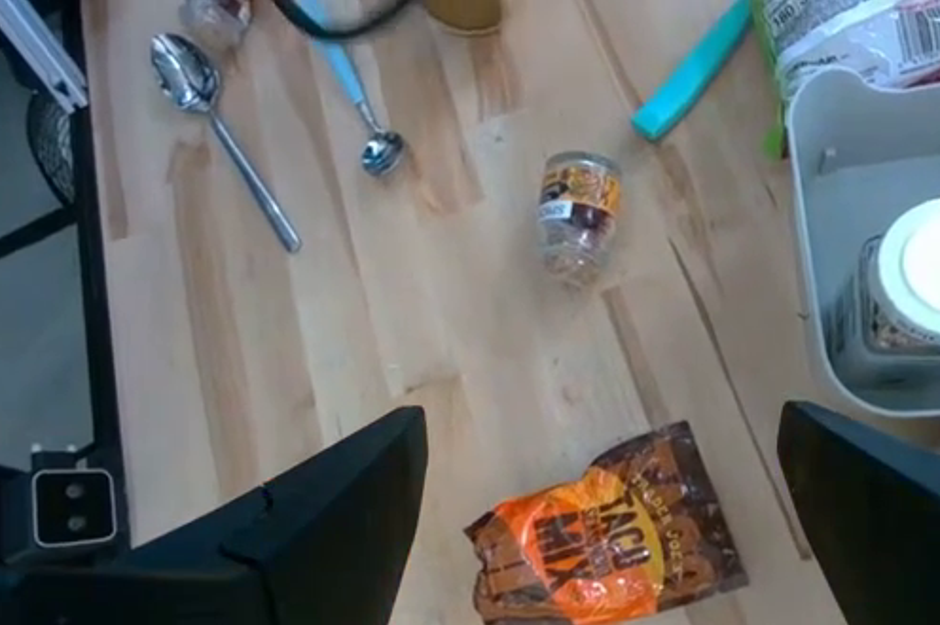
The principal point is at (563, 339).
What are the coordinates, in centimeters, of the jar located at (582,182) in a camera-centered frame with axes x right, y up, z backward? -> (1.2, 7.4, -30.1)
